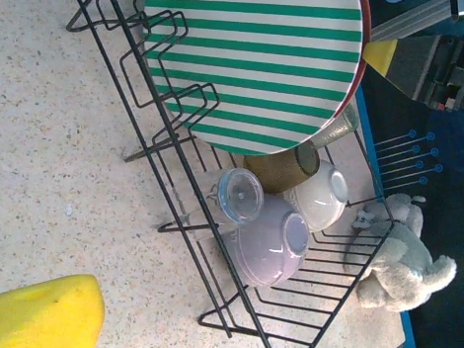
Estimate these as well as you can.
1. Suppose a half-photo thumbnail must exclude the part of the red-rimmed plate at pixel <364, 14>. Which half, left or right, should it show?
Left
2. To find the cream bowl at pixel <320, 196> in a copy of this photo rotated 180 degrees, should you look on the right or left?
Left
